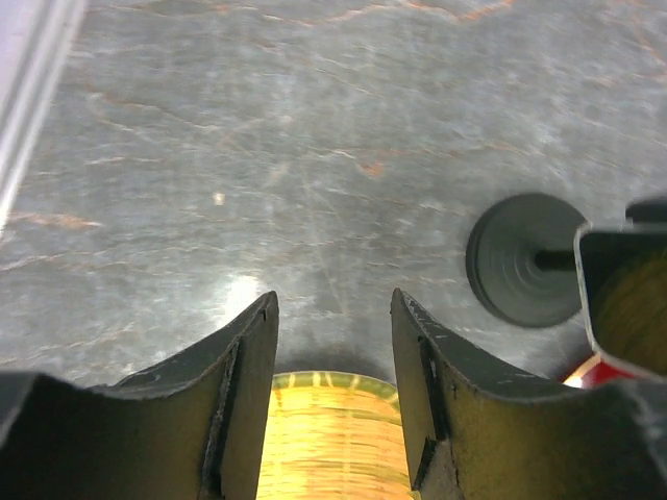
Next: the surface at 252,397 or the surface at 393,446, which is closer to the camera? It's the surface at 252,397.
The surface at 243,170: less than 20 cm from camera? No
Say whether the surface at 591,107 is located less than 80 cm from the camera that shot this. Yes
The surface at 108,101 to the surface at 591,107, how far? About 40.7 cm apart.
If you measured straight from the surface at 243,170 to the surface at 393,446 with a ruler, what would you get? They're about 24.3 cm apart.
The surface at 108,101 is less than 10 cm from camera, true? No
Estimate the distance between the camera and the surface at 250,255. I'd estimate 32.5 cm.
